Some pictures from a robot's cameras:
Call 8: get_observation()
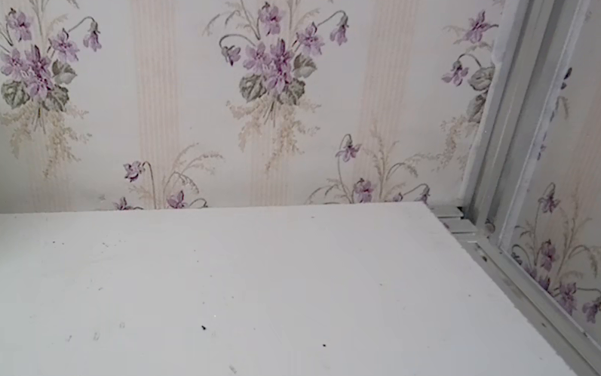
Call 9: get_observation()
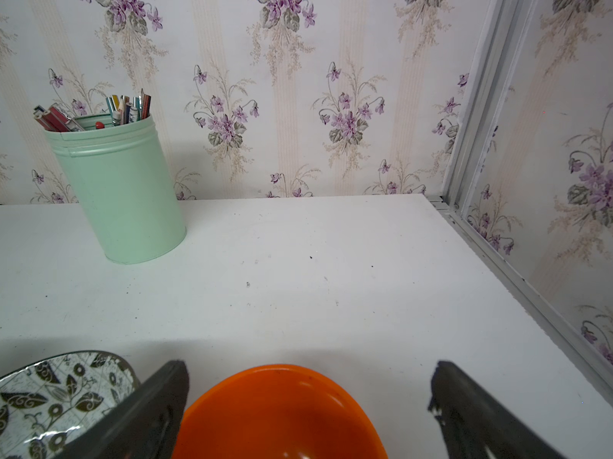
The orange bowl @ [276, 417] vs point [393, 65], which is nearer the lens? The orange bowl @ [276, 417]
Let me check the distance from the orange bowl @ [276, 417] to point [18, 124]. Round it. Approximately 0.63 meters
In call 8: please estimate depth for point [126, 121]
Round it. Approximately 0.47 meters
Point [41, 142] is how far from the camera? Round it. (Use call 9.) Approximately 0.46 meters
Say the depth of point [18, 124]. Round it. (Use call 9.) Approximately 0.44 meters
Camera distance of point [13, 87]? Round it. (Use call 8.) Approximately 0.44 meters
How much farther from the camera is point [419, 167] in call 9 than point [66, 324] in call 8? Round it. 0.21 meters
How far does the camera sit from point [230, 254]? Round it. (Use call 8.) Approximately 0.41 meters
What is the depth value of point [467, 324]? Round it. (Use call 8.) Approximately 0.37 meters
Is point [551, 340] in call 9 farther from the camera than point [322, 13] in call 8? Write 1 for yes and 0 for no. 0
